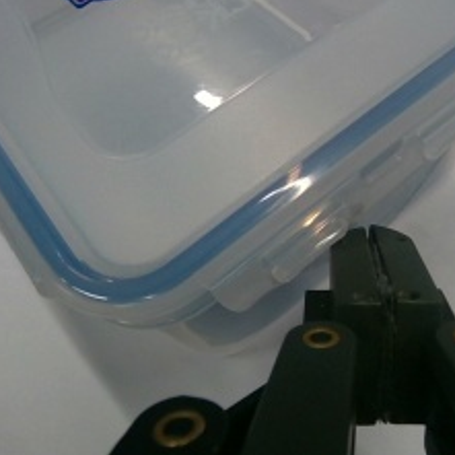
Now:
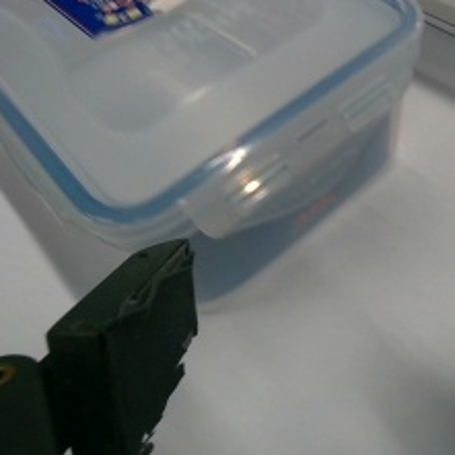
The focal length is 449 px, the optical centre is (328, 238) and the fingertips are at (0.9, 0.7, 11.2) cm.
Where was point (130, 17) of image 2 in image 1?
out of view
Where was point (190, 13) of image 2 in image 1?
out of view
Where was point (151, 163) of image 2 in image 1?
[158, 204]
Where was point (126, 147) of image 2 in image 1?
[122, 176]
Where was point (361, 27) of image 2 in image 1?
[448, 8]
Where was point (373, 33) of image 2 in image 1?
out of view
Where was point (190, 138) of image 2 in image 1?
[215, 167]
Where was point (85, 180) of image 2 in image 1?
[66, 226]
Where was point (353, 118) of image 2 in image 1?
[432, 142]
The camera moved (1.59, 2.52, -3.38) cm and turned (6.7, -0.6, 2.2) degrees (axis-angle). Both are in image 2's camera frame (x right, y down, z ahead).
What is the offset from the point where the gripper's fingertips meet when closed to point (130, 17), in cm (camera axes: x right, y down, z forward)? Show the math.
Match in image 1: out of view, so can't triangulate
Depth by eye: about 15.8 cm
Right of the camera = (x - centre x) * depth / focal length = (130 - 328) * 15.8 / 449 = -7.0 cm
Down from the camera = (y - centre y) * depth / focal length = (17 - 238) * 15.8 / 449 = -7.8 cm
From the fingertips = (right, down, depth) - fingertips = (-7.0, -7.8, 15.8) - (0.9, 0.7, 11.2) = (-7.9, -8.5, 4.6) cm
Between the fingers? no
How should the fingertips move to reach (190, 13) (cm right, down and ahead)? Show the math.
Match in image 1: out of view, so can't triangulate
Depth by eye: about 15.9 cm
Right of the camera = (x - centre x) * depth / focal length = (190 - 328) * 15.9 / 449 = -4.9 cm
Down from the camera = (y - centre y) * depth / focal length = (13 - 238) * 15.9 / 449 = -8.0 cm
From the fingertips = (right, down, depth) - fingertips = (-4.9, -8.0, 15.9) - (0.9, 0.7, 11.2) = (-5.8, -8.7, 4.7) cm
Between the fingers? no
